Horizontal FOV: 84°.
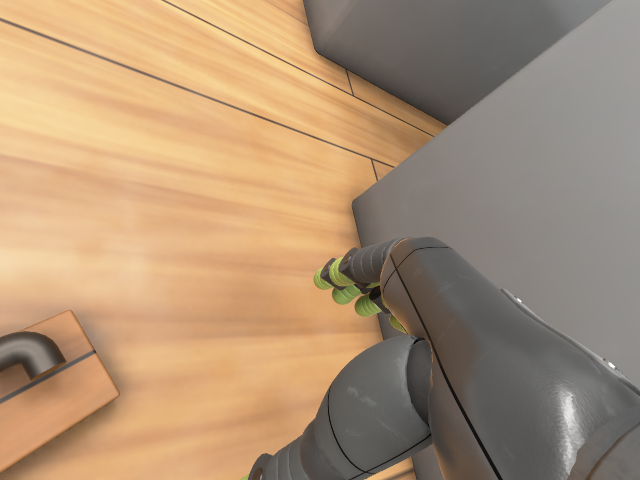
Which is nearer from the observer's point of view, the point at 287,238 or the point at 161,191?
the point at 161,191

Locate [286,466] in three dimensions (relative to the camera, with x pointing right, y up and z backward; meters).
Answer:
(-0.011, -0.077, -0.119)

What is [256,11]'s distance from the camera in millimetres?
521

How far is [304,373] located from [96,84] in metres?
0.312

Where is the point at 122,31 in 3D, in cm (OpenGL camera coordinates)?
(-19.8, 20.9, -35.2)

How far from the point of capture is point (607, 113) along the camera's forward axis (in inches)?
9.61

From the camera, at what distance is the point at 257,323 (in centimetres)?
30.1

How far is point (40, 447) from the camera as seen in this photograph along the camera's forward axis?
19.2cm

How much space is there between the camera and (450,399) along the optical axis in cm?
7.6

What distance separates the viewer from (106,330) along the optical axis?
233 millimetres

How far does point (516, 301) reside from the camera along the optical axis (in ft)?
0.322

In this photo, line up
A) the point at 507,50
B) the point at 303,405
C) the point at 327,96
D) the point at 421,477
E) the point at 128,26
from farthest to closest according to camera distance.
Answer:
the point at 507,50, the point at 327,96, the point at 128,26, the point at 421,477, the point at 303,405

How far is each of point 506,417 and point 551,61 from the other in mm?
311

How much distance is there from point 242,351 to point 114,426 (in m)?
0.096

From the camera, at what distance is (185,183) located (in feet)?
1.047

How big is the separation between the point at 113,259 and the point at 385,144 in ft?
1.471

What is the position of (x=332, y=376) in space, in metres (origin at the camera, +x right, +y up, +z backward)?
(0.011, -0.125, -0.323)

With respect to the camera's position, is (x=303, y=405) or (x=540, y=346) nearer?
(x=540, y=346)

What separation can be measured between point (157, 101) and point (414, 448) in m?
0.361

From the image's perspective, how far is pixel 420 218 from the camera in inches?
14.14

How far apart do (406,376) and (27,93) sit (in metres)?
0.339

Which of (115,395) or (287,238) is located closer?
(115,395)

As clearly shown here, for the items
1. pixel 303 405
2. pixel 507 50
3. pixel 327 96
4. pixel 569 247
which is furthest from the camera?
pixel 507 50
